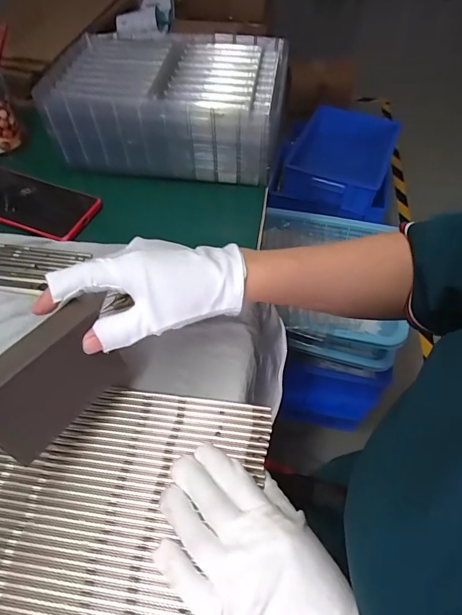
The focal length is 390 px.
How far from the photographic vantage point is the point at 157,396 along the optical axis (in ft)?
1.105

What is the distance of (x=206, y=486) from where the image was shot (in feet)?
0.922

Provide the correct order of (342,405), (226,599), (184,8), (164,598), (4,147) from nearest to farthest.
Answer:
(226,599) → (164,598) → (4,147) → (342,405) → (184,8)

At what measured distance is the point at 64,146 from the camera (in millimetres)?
477

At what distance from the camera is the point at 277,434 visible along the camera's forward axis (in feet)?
3.565

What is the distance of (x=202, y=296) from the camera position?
0.284m

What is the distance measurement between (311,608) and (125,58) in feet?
1.909

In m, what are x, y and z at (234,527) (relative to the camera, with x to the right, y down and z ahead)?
(0.002, 0.144, 0.255)

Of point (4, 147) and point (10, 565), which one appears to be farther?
point (4, 147)

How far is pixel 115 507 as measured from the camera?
0.290 m

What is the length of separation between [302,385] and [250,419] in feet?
1.936

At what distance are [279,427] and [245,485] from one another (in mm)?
846

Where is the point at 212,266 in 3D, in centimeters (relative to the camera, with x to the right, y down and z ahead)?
(-1.3, -3.0, 28.6)

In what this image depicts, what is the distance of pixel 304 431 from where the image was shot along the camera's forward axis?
1.083 meters

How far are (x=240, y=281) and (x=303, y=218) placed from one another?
2.001ft

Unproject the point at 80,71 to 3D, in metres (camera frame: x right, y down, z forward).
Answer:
(-0.182, -0.285, 0.472)

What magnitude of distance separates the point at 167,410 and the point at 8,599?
158 mm

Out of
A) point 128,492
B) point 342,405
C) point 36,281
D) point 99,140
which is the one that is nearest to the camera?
point 128,492

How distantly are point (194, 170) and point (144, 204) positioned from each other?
9.9 cm

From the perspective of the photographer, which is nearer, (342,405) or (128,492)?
(128,492)

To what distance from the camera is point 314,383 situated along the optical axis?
87.4 cm

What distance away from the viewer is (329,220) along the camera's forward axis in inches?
33.26

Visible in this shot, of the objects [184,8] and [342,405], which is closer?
[342,405]
